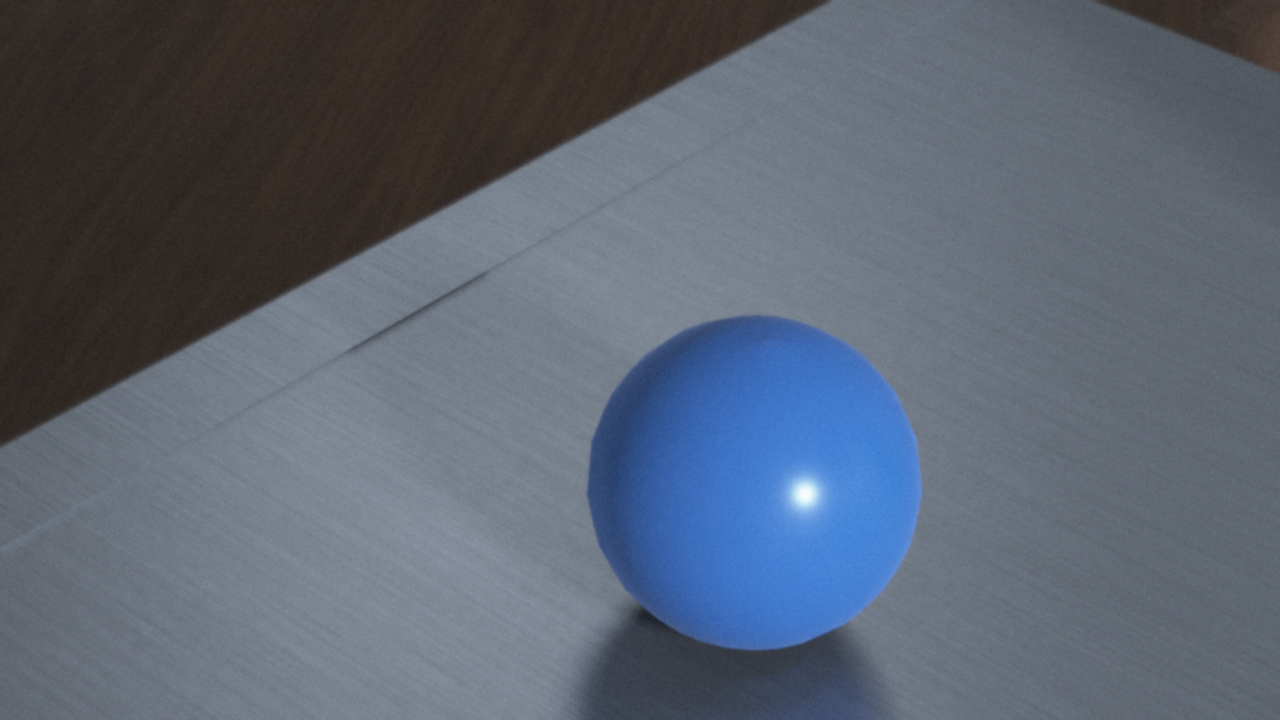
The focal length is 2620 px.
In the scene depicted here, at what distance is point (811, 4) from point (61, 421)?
9.429ft

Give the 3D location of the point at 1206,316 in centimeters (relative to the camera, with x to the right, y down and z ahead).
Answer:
(9.0, -0.7, 41.7)

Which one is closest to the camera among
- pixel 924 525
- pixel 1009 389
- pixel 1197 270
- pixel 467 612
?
pixel 467 612

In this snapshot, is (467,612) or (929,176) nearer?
(467,612)

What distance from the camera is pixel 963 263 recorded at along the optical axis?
16.73 inches

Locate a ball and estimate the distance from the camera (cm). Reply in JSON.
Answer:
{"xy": [754, 482], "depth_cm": 31.5}

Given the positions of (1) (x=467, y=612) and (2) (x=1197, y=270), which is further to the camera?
(2) (x=1197, y=270)

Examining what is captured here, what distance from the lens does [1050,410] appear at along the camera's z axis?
1.287 ft

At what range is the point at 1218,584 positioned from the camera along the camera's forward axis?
0.361 metres

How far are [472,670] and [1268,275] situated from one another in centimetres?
16.6

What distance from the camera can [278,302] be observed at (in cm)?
39.9

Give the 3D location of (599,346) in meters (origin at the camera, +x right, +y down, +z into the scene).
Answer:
(-0.006, -0.002, 0.397)

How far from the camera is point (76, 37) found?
9.773 ft

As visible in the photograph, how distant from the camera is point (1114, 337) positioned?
0.410m

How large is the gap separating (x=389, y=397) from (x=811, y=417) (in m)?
0.086

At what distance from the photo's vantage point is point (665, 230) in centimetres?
42.6

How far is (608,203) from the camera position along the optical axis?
16.99 inches

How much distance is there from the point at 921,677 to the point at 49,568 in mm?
115
